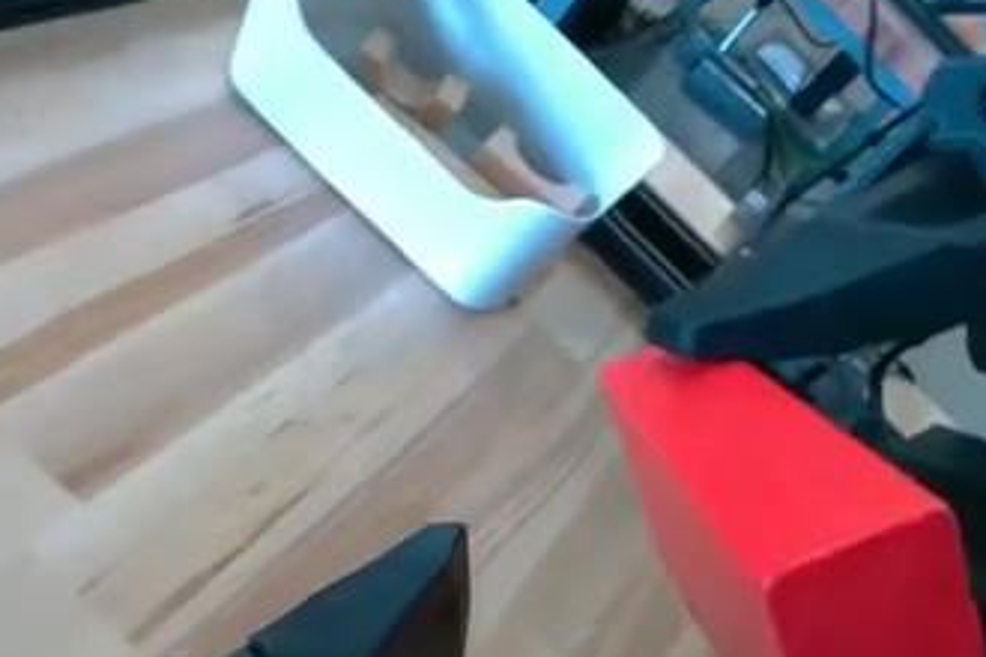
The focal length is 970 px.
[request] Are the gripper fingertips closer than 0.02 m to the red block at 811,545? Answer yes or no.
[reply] No
